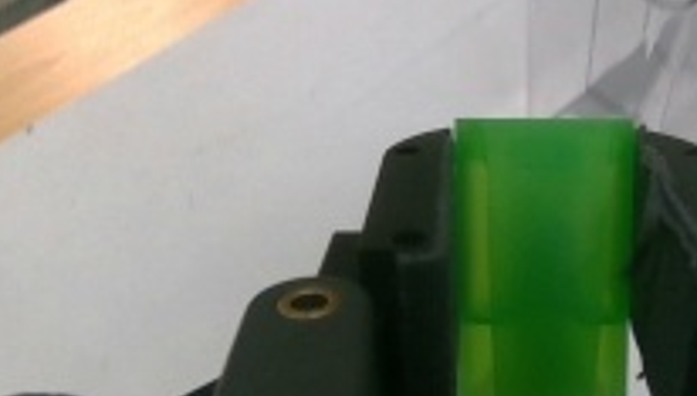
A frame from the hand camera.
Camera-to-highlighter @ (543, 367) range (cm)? 10.1
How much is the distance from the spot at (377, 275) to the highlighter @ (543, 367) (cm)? 3.4
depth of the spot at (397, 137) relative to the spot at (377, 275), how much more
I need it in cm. 23.8
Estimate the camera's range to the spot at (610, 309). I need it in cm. 10.0
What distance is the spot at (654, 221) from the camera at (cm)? 9.2
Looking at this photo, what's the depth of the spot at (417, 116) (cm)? 32.7
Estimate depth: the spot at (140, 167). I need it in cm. 33.5
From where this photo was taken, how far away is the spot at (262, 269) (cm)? 29.2
